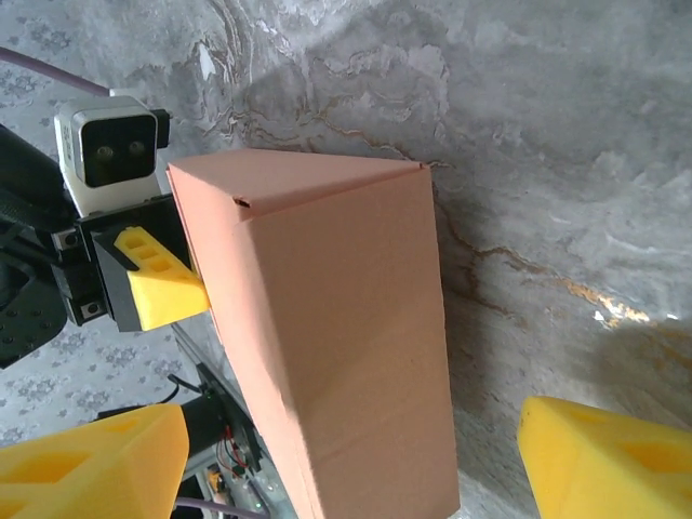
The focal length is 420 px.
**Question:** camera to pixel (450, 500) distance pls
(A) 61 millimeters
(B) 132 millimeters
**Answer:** B

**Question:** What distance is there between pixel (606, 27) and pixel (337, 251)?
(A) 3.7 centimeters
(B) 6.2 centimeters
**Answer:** B

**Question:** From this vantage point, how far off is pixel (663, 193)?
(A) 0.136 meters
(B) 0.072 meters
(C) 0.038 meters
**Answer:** B

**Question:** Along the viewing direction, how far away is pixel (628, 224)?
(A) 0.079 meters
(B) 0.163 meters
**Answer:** A

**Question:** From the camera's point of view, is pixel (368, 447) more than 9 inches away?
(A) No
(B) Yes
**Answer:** A

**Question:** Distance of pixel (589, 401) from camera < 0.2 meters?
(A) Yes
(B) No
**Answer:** A

